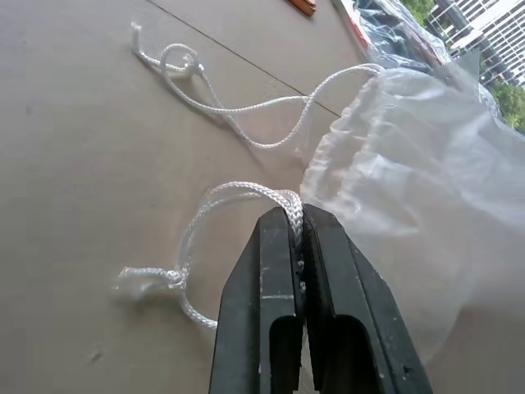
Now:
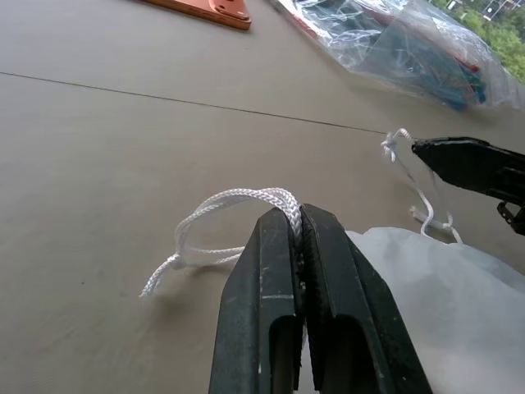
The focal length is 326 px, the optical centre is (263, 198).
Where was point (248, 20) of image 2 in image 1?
[314, 7]
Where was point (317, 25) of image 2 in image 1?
[370, 36]
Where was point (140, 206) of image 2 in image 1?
[216, 155]
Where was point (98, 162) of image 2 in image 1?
[181, 97]
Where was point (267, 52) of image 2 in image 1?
[323, 45]
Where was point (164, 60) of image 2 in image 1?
[241, 15]
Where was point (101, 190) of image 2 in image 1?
[183, 126]
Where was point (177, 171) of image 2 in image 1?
[248, 132]
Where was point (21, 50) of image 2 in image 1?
out of view
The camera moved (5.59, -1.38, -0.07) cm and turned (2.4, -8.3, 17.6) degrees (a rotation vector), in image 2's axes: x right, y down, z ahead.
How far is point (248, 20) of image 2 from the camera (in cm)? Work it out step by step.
Same point in image 1: (314, 7)
Lens distortion: small
With the camera's turn undone = (314, 7) rotated by (-2.4, 8.3, -17.6) degrees = (302, 8)
Parallax in x = 302 − 248 = 54 px
Pixels from centre = 302 − 263 = 39 px
Depth = (focal length × move right − pixels from centre × move ahead) / parallax = (326 × 5.59 − 39 × (-0.07)) / 54 = (1822.34 − (-2.73)) / 54 = 1825.07 / 54 = 33.8 cm
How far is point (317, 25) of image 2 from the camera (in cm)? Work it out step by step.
Same point in image 1: (370, 36)
Lens distortion: small
With the camera's turn undone = (370, 36) rotated by (-2.4, 8.3, -17.6) degrees = (366, 13)
Parallax in x = 366 − 317 = 49 px
Pixels from centre = 366 − 263 = 103 px
Depth = (focal length × move right − pixels from centre × move ahead) / parallax = (326 × 5.59 − 103 × (-0.07)) / 49 = (1822.34 − (-7.21)) / 49 = 1829.55 / 49 = 37.3 cm
